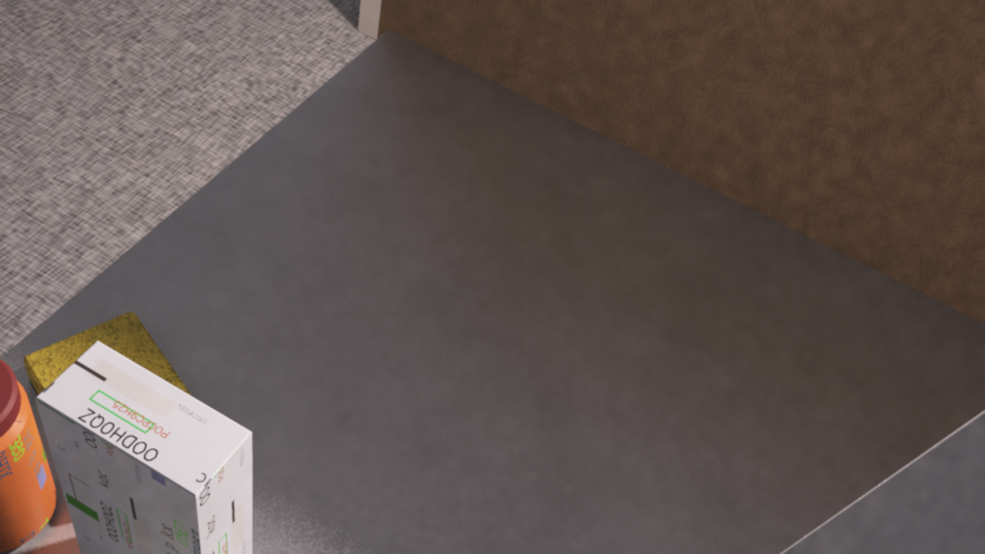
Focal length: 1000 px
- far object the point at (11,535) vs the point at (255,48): the point at (255,48)
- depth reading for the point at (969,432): 15.6 cm
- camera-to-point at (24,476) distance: 53.2 cm
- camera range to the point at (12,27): 225.9 cm
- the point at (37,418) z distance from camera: 62.9 cm
